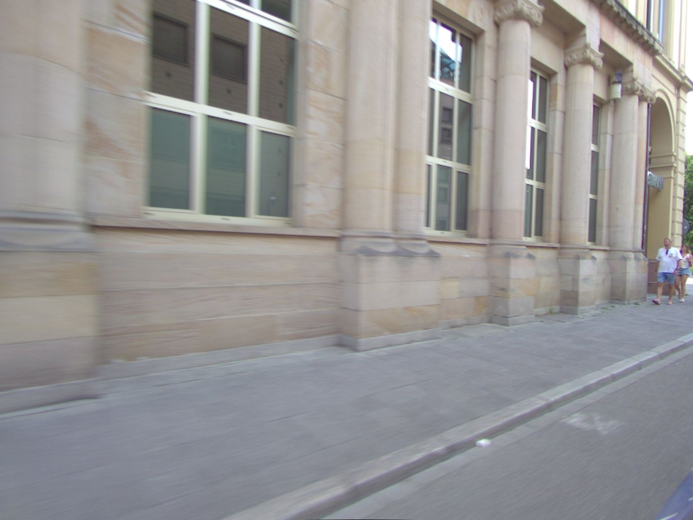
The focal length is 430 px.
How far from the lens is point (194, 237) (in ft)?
15.7

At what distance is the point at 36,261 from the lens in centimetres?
353

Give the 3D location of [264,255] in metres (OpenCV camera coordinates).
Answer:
(-0.99, -0.05, 5.28)

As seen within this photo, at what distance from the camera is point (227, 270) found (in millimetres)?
4956

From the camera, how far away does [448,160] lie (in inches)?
306

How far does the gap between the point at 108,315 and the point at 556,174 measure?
9452mm

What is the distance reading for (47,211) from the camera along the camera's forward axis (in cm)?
363

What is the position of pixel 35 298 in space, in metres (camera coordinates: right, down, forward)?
(-2.48, 0.29, 3.54)

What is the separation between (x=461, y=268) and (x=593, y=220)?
653 centimetres

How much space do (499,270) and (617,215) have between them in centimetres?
592

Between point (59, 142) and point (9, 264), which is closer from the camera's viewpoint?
point (9, 264)

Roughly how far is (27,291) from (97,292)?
27.5 inches

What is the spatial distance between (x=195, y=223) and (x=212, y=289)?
71cm

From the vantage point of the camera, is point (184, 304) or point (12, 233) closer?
point (12, 233)

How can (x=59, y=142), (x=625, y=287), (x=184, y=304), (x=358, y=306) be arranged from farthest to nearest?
1. (x=625, y=287)
2. (x=358, y=306)
3. (x=184, y=304)
4. (x=59, y=142)

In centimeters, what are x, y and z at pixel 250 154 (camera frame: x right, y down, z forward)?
(-122, -130, 553)

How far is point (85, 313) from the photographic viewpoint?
3.74m

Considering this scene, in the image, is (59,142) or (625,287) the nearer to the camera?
(59,142)

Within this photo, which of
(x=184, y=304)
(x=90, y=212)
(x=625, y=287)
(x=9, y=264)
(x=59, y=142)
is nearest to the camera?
(x=9, y=264)

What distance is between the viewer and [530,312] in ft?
26.7

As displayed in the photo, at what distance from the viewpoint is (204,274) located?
15.7ft

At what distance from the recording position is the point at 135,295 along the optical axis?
4.37 metres

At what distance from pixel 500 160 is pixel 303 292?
15.8 ft
